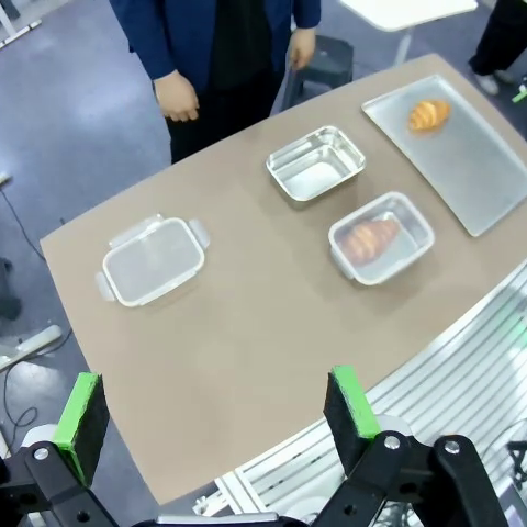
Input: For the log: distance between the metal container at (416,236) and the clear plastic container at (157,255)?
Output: 51.3 cm
